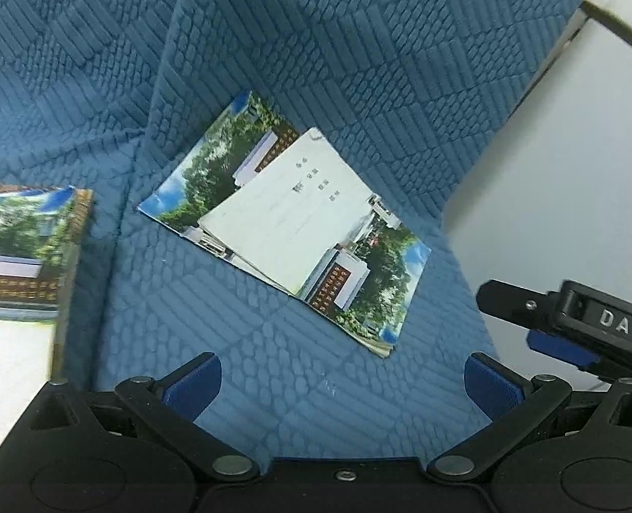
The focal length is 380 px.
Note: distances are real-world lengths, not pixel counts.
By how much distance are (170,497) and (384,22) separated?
14.42 inches

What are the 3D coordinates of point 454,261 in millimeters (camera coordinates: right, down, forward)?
(166, 5, 432)

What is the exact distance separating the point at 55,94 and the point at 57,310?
0.281m

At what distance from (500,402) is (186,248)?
0.890 feet

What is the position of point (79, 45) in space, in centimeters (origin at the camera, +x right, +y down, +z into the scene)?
(-26.4, -23.0, 30.2)

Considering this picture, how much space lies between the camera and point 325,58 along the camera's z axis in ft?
1.078

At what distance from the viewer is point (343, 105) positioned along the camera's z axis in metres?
0.375

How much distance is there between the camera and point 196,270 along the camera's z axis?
29.8 cm

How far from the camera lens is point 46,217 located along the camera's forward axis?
7.96 inches

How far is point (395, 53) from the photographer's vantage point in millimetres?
323

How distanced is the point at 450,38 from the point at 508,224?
0.273 m

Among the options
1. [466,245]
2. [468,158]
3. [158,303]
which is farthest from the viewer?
[466,245]

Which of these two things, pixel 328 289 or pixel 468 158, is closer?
pixel 328 289

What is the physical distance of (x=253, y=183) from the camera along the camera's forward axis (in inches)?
14.81

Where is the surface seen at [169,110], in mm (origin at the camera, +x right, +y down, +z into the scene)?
(-142, -139, 323)

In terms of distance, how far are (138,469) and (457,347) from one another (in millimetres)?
331

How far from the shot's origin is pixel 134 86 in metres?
0.334

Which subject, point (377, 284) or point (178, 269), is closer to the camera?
point (178, 269)

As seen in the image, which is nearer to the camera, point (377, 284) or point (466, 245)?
point (377, 284)

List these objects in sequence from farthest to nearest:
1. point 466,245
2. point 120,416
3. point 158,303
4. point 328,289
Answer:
1. point 466,245
2. point 328,289
3. point 158,303
4. point 120,416

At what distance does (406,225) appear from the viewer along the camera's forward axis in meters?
0.437

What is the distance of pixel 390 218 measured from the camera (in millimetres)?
421

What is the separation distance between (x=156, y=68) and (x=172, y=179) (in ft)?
0.406
